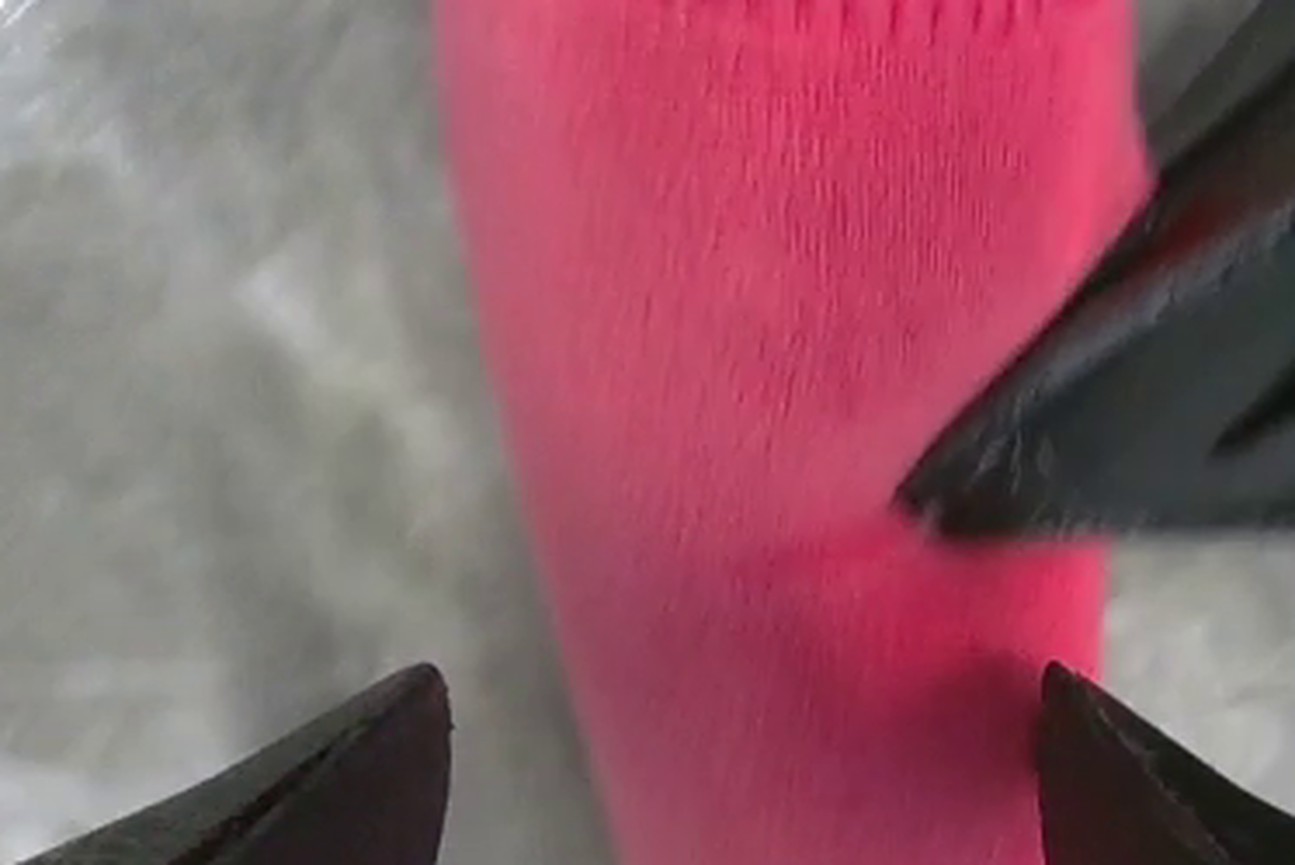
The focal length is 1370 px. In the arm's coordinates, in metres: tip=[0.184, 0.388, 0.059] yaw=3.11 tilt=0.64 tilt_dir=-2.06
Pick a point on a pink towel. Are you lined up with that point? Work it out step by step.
Pink towel: at (782, 168)
Where the gripper would land if lowered straight down: (721, 682)
Gap right in the image ≈ 0.004 m
Gap up in the image ≈ 0.057 m
Image right, in the arm's axes = (cos(yaw), sin(yaw)) = (cos(3.11), sin(3.11)) = (-1.000, 0.032)
Image up, in the arm's axes = (-sin(yaw), cos(yaw)) = (-0.032, -1.000)
Move = gap right × image right + gap up × image up = 0.004 × (-1.000, 0.032) + 0.057 × (-0.032, -1.000) = (-0.006, -0.057) m
New position = tip + move = (0.184, 0.388) + (-0.006, -0.057) = (0.178, 0.331) m
Distance to move = √((-0.006)² + (-0.057)²) = 0.057 m
Lined up (within 0.02 m)? 0.057 ≥ 0.02, so no
